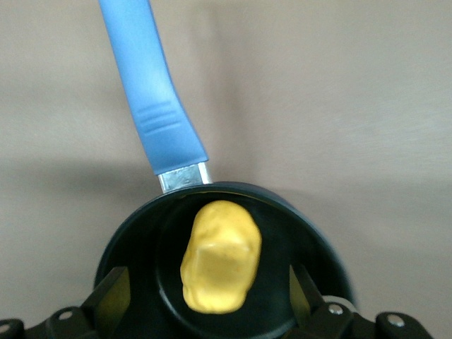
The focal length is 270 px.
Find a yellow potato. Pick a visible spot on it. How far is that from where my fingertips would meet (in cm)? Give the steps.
Where the fingertips would meet: pixel (209, 270), depth ≈ 16.4 cm
Yellow potato: pixel (221, 256), depth ≈ 18.0 cm
Forward = object depth - fingertip depth = 18.0 - 16.4 = 1.6 cm
Right of the fingertips ≈ 0.7 cm
Down from the fingertips ≈ -0.3 cm
Straight-line distance = √(forward² + right² + down²) = √(1.6² + 0.7² + (-0.3)²) = 1.8 cm
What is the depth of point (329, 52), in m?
0.234
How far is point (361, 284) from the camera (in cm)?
23.7
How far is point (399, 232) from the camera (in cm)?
23.1
